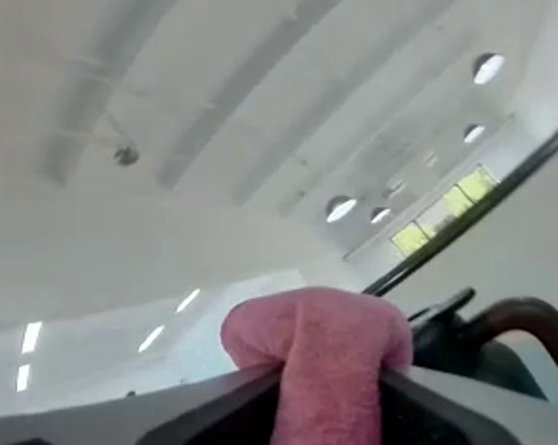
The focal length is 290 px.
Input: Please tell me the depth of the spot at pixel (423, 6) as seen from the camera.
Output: 328 centimetres
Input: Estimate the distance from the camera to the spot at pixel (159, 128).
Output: 316 centimetres
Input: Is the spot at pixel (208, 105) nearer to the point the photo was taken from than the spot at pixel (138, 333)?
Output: yes
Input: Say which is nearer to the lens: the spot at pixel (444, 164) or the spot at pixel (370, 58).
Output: the spot at pixel (370, 58)
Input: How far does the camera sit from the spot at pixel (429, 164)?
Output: 553 centimetres
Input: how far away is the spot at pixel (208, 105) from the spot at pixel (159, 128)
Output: 62 centimetres
